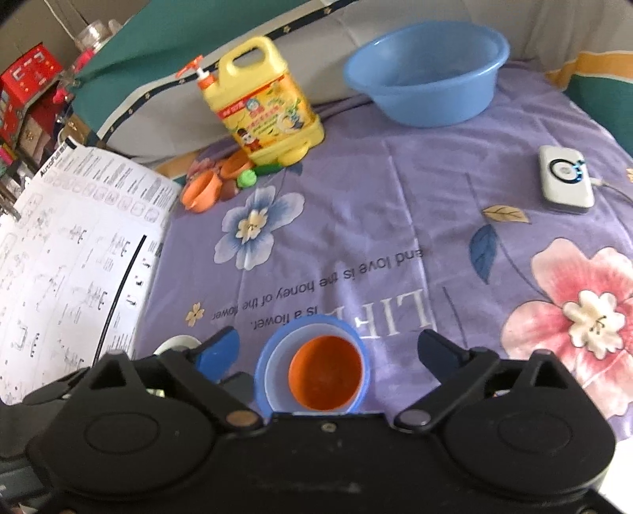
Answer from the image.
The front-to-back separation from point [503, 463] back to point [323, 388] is 18.8 cm.
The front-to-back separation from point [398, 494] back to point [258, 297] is 31.7 cm.
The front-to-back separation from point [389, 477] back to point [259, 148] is 45.0 cm.
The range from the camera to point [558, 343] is 17.7 cm.
